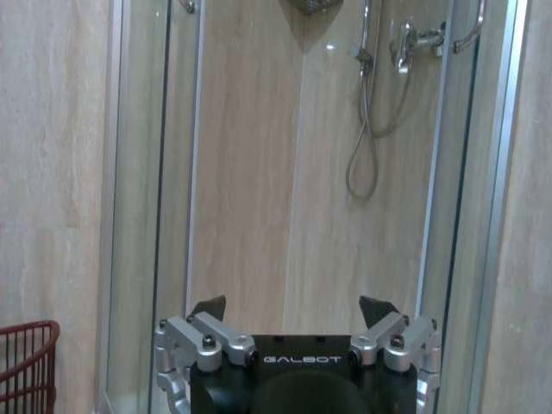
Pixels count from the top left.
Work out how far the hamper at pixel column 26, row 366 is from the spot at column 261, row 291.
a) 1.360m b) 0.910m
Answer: b)
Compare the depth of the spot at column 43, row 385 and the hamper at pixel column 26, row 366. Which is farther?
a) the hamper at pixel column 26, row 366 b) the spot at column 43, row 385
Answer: b)
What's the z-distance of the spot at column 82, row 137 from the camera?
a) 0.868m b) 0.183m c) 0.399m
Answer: a)
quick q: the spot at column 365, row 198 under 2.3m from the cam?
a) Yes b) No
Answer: a)
